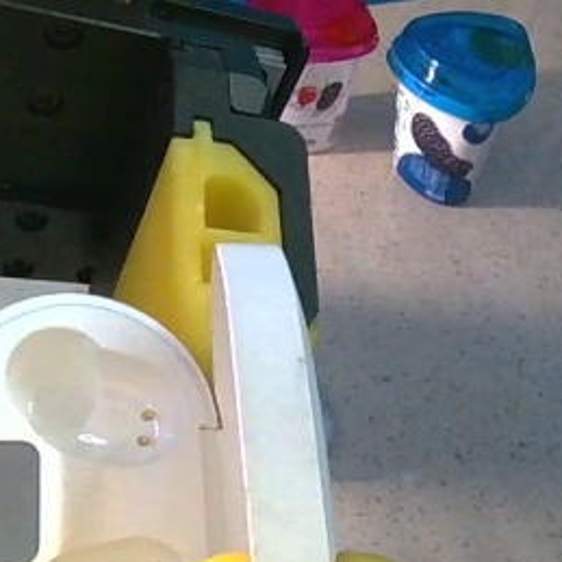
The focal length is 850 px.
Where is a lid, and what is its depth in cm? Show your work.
Position in the image: (467, 61)
Edges: (389, 66), (534, 66)
Size in the image = 534 - 389 = 145 px
True size ≈ 9.4 cm
Depth = focal length × true size / size in the image = 850 × 9.4 / 145 = 55.1 cm
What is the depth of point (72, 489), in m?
0.108
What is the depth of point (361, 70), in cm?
71.5
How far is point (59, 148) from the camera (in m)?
0.167
